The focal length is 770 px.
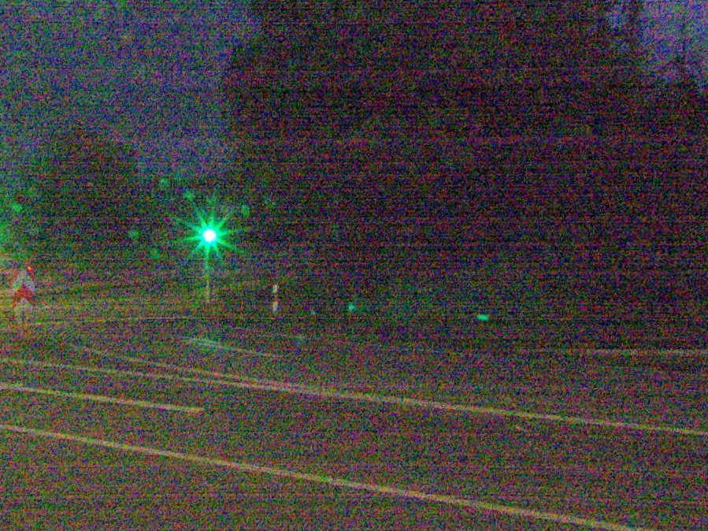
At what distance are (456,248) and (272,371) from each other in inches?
399

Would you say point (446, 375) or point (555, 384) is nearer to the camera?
point (555, 384)

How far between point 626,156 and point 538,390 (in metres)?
9.04

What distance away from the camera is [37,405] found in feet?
26.8

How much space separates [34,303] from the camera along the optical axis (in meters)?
14.1

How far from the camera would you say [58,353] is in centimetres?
1306

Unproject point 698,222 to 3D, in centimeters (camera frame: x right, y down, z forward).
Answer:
(699, -85, 1671)

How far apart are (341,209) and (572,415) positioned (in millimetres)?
17716

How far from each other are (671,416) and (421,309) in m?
12.2

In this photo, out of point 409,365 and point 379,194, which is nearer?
point 409,365

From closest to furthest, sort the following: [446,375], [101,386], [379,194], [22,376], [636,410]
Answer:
[636,410]
[101,386]
[22,376]
[446,375]
[379,194]

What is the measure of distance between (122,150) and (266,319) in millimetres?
53028

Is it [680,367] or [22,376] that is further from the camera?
[680,367]

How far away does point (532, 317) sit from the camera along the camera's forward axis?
1842 centimetres

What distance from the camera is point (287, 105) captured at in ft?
76.3

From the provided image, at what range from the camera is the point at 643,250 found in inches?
673

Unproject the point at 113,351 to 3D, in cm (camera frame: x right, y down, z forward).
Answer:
(-434, 150, 1354)

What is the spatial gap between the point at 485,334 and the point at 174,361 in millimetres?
8430

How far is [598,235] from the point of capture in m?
17.7

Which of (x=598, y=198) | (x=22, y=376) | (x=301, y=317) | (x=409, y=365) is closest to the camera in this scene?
(x=22, y=376)

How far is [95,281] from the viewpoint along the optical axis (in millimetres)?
41821

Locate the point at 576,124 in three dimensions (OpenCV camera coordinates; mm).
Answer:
(5309, -3255, 19361)

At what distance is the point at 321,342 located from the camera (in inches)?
630
